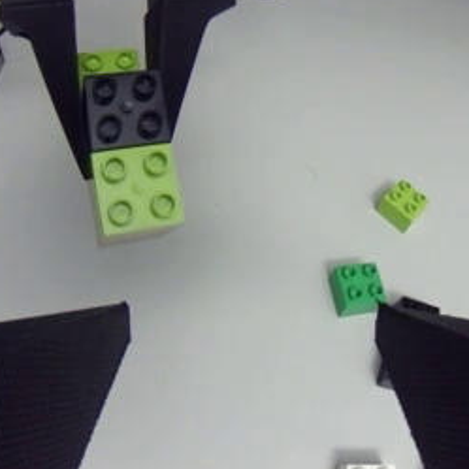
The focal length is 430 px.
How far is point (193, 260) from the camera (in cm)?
29.9
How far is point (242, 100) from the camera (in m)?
0.41
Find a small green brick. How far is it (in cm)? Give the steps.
Pixel: (134, 185)
Opposite edges: (131, 147), (142, 233)
Size in the image = √((142 − 131)² + (233 − 147)²) = 87 px
True size ≈ 3.2 cm
Depth = focal length × true size / size in the image = 430 × 3.2 / 87 = 15.8 cm
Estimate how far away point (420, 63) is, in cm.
51.0
